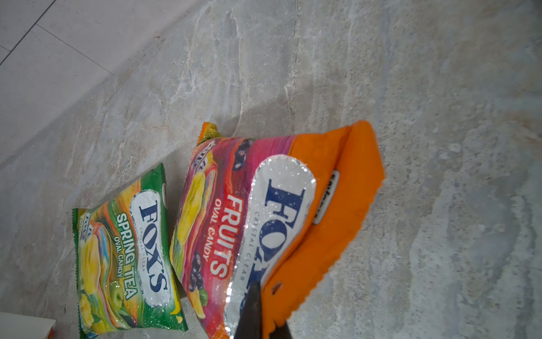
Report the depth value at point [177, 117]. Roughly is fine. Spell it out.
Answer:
Nine inches
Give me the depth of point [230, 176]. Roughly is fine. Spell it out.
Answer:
Five inches
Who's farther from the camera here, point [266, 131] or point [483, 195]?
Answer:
Point [266, 131]
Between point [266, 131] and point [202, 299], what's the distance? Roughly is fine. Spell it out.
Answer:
Five inches
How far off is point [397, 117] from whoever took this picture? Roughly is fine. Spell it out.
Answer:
Five inches
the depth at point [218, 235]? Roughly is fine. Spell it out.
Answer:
Four inches
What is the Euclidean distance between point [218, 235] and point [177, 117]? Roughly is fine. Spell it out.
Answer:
Six inches
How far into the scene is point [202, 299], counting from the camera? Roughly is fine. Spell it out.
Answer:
Five inches
